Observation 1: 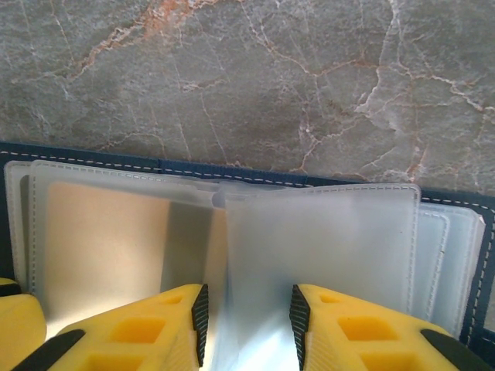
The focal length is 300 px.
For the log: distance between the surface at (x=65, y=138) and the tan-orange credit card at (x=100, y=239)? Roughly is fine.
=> around 3cm
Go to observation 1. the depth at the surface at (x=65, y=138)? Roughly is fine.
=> around 9cm
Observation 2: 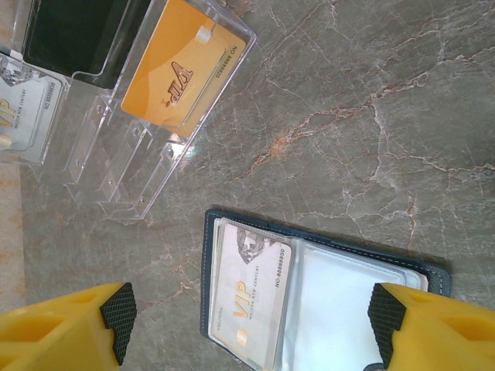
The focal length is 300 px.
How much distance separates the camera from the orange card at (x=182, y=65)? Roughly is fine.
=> around 20cm
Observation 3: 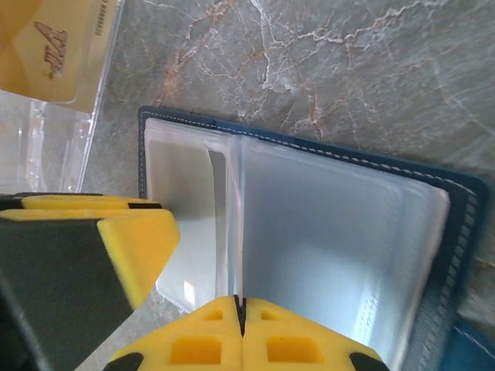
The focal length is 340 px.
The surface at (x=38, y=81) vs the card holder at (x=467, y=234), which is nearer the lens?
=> the card holder at (x=467, y=234)
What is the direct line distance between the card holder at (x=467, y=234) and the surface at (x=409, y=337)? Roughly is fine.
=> around 4cm
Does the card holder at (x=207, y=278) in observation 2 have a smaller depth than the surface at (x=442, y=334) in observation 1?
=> no
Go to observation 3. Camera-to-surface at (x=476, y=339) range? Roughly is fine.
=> around 9cm
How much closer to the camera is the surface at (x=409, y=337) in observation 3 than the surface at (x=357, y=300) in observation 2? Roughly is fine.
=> 5cm
